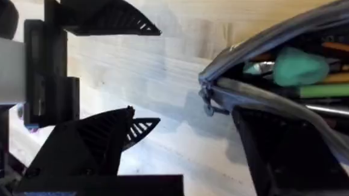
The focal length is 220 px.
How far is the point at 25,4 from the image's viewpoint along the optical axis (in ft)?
1.69

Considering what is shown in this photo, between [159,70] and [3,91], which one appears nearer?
[3,91]

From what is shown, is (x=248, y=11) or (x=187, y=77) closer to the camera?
(x=248, y=11)

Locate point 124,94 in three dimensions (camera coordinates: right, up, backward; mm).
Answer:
(-83, 6, -370)

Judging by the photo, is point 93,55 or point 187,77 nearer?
point 187,77

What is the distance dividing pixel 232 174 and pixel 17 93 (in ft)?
0.81

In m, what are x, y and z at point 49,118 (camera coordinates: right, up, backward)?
(-0.121, -0.020, -0.219)

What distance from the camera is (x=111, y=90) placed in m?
0.39

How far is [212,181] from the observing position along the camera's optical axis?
294 millimetres

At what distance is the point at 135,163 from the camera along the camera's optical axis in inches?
14.69

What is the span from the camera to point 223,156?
28.1 centimetres

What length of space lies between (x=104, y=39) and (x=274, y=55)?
284mm

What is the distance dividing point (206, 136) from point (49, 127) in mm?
415

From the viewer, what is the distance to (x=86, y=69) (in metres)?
0.42

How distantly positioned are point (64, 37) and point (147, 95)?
146mm

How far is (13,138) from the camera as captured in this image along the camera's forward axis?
0.65 metres

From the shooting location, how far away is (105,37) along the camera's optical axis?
1.252 feet
